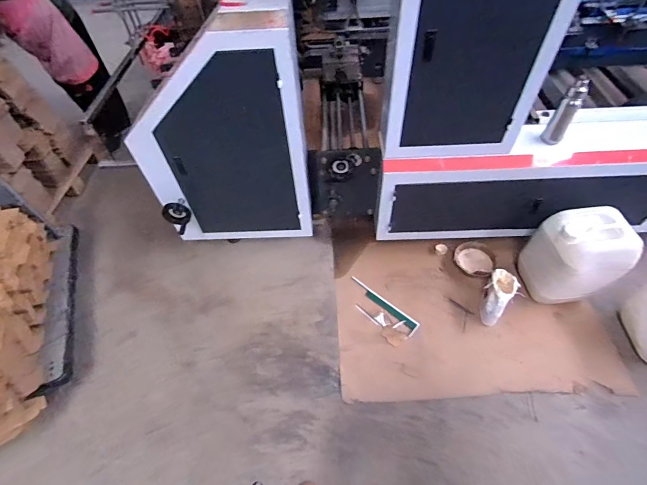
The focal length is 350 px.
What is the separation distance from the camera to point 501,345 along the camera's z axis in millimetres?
1637

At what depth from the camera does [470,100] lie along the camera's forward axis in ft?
4.25

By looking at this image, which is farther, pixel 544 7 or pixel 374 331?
pixel 374 331

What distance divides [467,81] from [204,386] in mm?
1566

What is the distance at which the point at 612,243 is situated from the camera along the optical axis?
148.4cm

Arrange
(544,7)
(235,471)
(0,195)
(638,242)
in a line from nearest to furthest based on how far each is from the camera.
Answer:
(544,7)
(235,471)
(638,242)
(0,195)

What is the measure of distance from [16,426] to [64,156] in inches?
64.22

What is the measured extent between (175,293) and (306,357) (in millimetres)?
777

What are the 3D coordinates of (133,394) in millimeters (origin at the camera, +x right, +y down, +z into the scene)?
(-770, 615, 1429)

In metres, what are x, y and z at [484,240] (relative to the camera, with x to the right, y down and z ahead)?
(0.837, -0.009, 1.829)

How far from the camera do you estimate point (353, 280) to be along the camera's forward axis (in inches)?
72.97

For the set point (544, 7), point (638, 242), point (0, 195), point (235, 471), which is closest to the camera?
point (544, 7)

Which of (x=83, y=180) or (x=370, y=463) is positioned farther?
(x=83, y=180)

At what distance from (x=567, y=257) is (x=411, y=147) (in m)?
0.86

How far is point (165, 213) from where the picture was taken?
1529 mm

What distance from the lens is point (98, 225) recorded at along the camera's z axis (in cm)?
199.8

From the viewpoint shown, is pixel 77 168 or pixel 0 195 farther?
pixel 77 168

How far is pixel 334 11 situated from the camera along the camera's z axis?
1.84 metres

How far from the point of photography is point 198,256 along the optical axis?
1.97 meters

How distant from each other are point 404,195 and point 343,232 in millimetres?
397

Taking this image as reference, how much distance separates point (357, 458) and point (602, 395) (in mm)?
1081

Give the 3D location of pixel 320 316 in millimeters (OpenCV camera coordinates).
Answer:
(-13, 364, 1725)

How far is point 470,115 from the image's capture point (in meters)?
1.34
